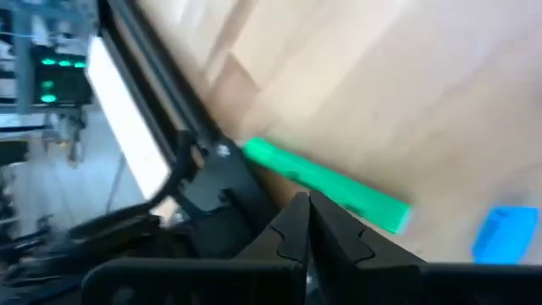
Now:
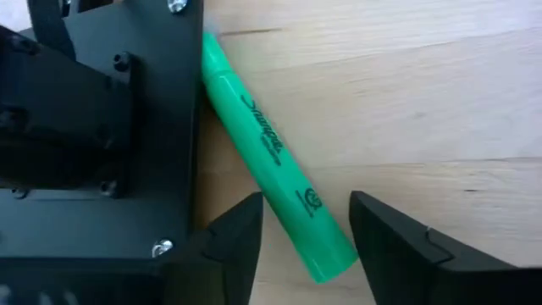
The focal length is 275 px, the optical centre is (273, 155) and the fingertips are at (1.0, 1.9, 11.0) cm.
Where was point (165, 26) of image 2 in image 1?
[227, 165]
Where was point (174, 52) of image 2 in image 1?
[239, 175]
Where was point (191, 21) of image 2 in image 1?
[237, 156]
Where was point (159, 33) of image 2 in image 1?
[227, 171]
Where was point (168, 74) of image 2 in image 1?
[244, 188]
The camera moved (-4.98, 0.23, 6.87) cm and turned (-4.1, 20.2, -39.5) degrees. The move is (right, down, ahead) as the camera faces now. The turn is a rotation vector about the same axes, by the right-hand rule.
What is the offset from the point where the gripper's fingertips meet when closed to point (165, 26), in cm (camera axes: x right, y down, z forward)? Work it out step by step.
Same point in image 1: (227, 165)
Lens distortion: small
With the camera's turn undone = (227, 165) rotated by (4.1, -20.2, 39.5) degrees = (136, 76)
Parallax in y = 76 - 26 = 50 px
Pixels from centre = 76 - 155 = -79 px
Depth = (focal length * move down - pixels from centre * move ahead) / parallax = (275 * 0.23 - (-79) * 6.87) / 50 = (63.25 - (-542.73)) / 50 = 605.98 / 50 = 12.1 cm
Right of the camera = (x - centre x) * depth / focal length = (165 - 273) * 12.1 / 275 = -4.8 cm
Down from the camera = (y - centre y) * depth / focal length = (26 - 155) * 12.1 / 275 = -5.7 cm
Offset = (right, down, depth) - fingertips = (-4.8, -5.7, 12.1) - (1.0, 1.9, 11.0) = (-5.8, -7.6, 1.1) cm
Would the fingertips close on that exact spot? no
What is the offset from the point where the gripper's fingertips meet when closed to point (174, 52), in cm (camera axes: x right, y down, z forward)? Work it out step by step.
Same point in image 1: (239, 175)
Lens distortion: small
With the camera's turn undone = (239, 175) rotated by (4.1, -20.2, 39.5) degrees = (141, 94)
Parallax in y = 94 - 52 = 42 px
Pixels from centre = 94 - 155 = -61 px
Depth = (focal length * move down - pixels from centre * move ahead) / parallax = (275 * 0.23 - (-61) * 6.87) / 42 = (63.25 - (-419.07)) / 42 = 482.32 / 42 = 11.5 cm
Right of the camera = (x - centre x) * depth / focal length = (174 - 273) * 11.5 / 275 = -4.1 cm
Down from the camera = (y - centre y) * depth / focal length = (52 - 155) * 11.5 / 275 = -4.3 cm
Offset = (right, down, depth) - fingertips = (-4.1, -4.3, 11.5) - (1.0, 1.9, 11.0) = (-5.1, -6.2, 0.5) cm
Would the fingertips close on that exact spot? no
